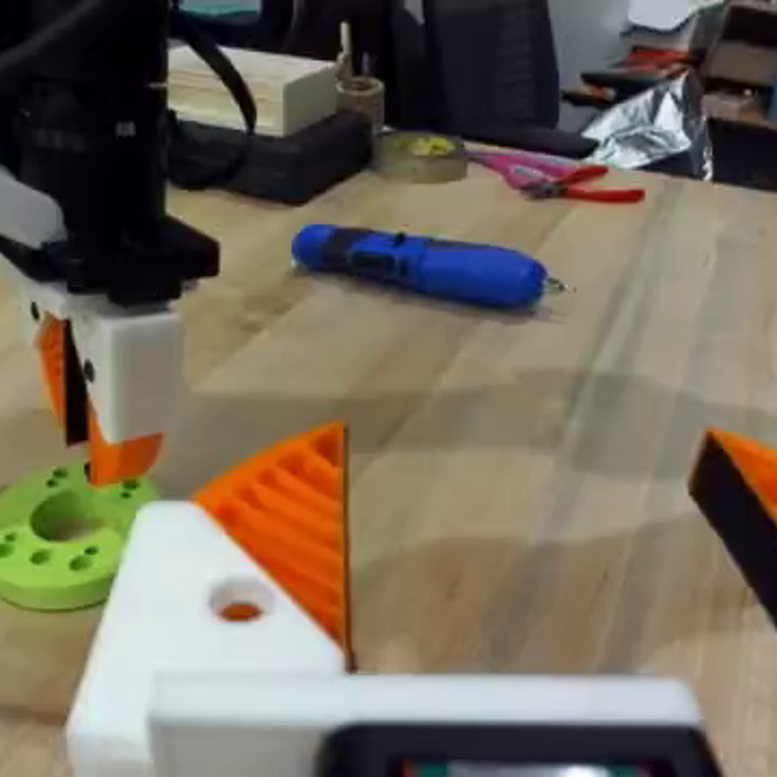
Ignore everything else; how wide is the blue screwdriver?
a: 8.3 cm
b: 4.1 cm
c: 16.7 cm
d: 33.4 cm
Answer: b: 4.1 cm
how big is the blue screwdriver lengthwise
a: 11.1 cm
b: 22.1 cm
Answer: b: 22.1 cm
What's the depth to the blue screwdriver?
a: 59.1 cm
b: 30.0 cm
c: 15.3 cm
d: 7.8 cm
Answer: a: 59.1 cm
